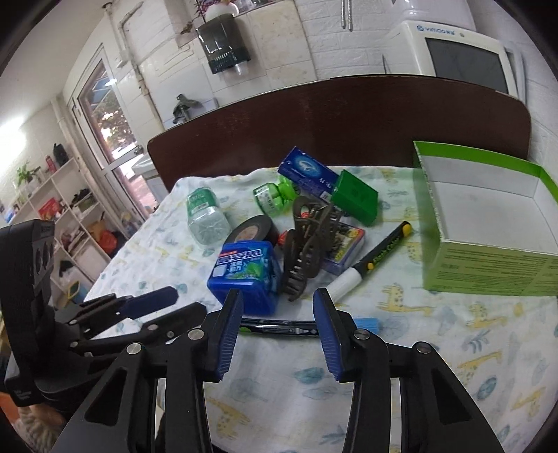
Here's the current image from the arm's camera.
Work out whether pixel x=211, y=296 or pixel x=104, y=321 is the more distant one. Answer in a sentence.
Of pixel x=211, y=296 and pixel x=104, y=321, the one with the larger depth is pixel x=211, y=296.
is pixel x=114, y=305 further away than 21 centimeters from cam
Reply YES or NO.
NO
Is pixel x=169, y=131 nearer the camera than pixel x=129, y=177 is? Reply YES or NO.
YES
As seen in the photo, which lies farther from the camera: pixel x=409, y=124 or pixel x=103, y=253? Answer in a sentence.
Looking at pixel x=409, y=124 and pixel x=103, y=253, the one further back is pixel x=103, y=253.
